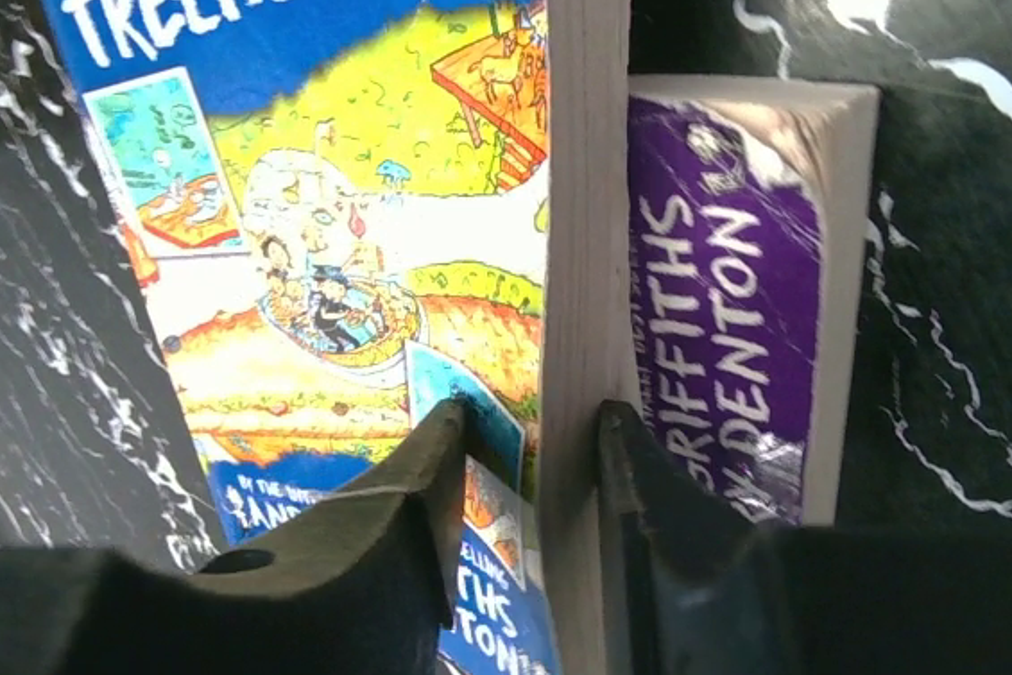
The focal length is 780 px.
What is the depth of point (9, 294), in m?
0.38
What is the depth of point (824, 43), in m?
0.13
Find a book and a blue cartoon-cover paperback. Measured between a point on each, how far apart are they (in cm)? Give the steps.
Book: at (749, 163), depth ≈ 12.2 cm
Blue cartoon-cover paperback: at (301, 27), depth ≈ 13.4 cm
Difference across the image ≈ 7.9 cm
Depth difference = 13.4 - 12.2 = 1.2 cm
Straight-line distance = sqrt(difference across the image^2 + depth difference^2) = sqrt(7.9^2 + 1.2^2) = 8.0 cm
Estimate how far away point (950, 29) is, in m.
0.12
